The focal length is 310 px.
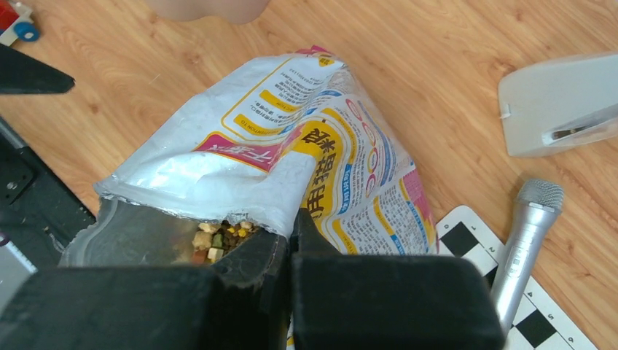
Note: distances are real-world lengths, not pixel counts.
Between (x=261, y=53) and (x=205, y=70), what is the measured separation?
8.7 cm

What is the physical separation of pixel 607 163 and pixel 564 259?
5.28 inches

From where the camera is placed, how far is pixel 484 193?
0.411 metres

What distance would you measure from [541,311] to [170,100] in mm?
583

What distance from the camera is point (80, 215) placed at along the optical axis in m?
0.469

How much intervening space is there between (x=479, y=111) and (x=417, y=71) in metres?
0.097

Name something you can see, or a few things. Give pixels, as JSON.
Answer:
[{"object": "kibble", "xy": [222, 237]}]

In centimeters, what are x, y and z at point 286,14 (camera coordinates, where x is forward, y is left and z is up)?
(43.9, 2.7, 22.4)

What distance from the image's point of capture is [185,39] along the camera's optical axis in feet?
1.490

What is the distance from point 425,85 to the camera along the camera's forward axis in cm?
41.9

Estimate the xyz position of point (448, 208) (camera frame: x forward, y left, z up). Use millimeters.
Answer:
(416, -191, -47)

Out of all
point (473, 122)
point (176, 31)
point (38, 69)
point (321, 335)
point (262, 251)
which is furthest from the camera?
point (176, 31)

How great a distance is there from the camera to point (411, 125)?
16.57 inches

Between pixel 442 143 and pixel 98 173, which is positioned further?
pixel 98 173

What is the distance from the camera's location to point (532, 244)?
0.366 metres

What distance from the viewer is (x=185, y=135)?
188 mm

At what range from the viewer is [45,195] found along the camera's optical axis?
474mm
